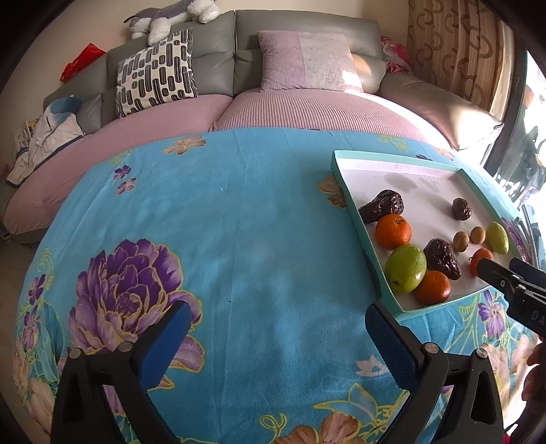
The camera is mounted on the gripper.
How far into the scene is the shallow tray at (x=355, y=208), counting from the camera? Use cm.
20.4 centimetres
Calculate the distance from the surface at (x=251, y=370) to the green fruit at (x=406, y=268). Use cm.
14.8 centimetres
How far into the scene is the surface at (x=119, y=199), counting from the camera? Use cm.
26.0 centimetres
Need depth of the green fruit at (x=406, y=268) from the camera. Use cm.
15.0 centimetres
Give the depth of the surface at (x=121, y=288) relative to the camera. Use cm.
17.0 centimetres
How far apart are the shallow tray at (x=355, y=208) and the surface at (x=119, y=199) in real space, point to point? Use cm.
33.7 centimetres
How far is the surface at (x=140, y=216) from the surface at (x=121, y=288)? Use cm.
10.8 centimetres
So how far away from us is the surface at (x=151, y=212) in this picture? Use cm.
24.1 centimetres
